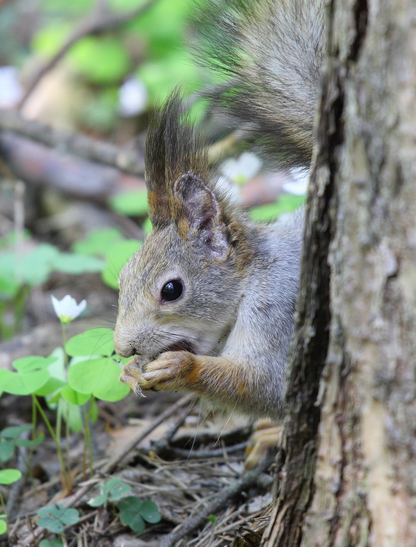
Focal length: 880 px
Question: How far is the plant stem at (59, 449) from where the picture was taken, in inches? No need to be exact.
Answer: about 13 in

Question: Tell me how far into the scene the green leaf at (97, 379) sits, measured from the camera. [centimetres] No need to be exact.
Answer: about 31 cm

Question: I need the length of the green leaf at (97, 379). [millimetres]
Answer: about 22 mm

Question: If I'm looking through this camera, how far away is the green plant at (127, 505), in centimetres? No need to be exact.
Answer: about 31 cm

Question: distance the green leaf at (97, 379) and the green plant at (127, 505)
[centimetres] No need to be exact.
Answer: about 5 cm

